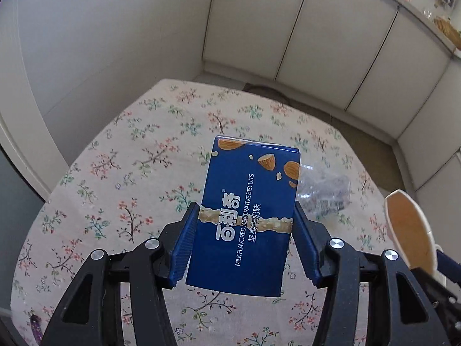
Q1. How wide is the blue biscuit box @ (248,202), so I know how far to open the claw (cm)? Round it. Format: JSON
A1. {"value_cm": 5}

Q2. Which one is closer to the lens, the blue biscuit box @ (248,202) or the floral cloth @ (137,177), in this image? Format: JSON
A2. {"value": "blue biscuit box"}

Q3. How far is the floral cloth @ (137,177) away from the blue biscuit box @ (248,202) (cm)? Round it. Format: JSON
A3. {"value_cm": 21}

